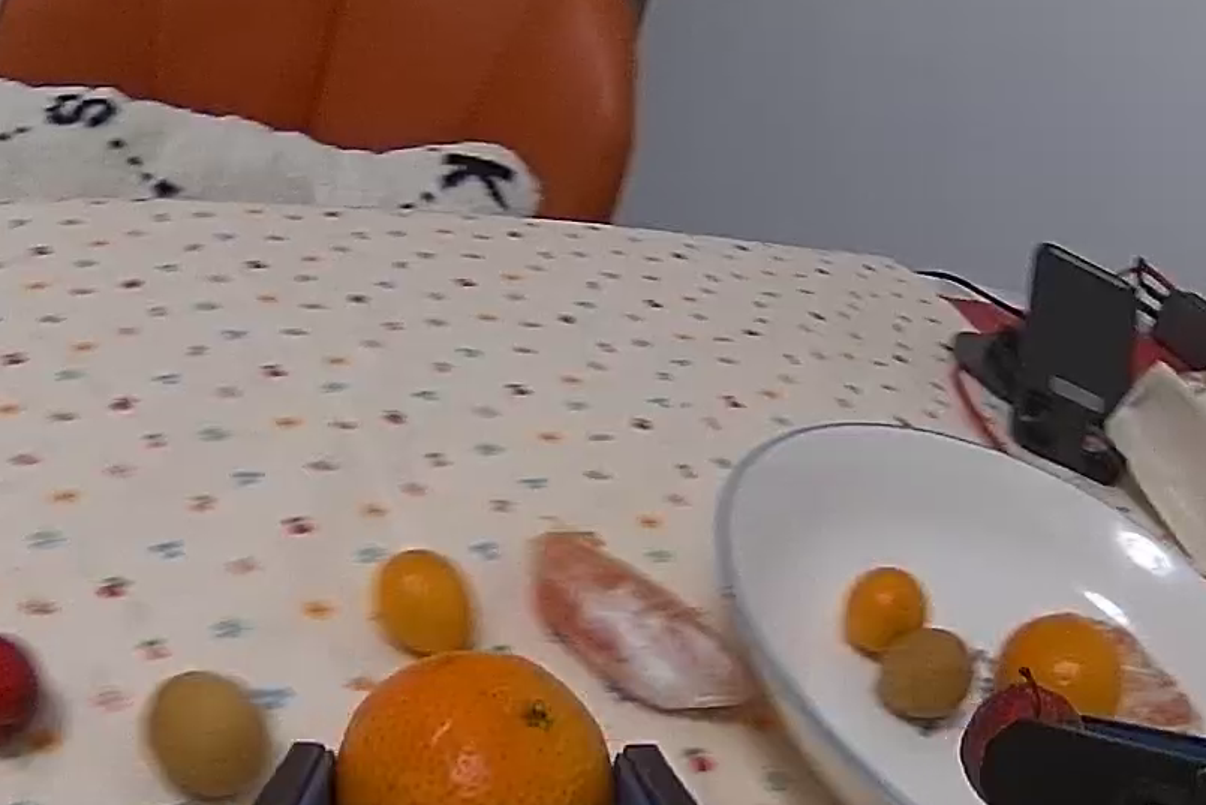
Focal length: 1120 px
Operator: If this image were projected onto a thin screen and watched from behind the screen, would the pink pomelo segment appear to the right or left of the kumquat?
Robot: left
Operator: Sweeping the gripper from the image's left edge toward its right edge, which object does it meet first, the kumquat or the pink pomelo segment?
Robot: the kumquat
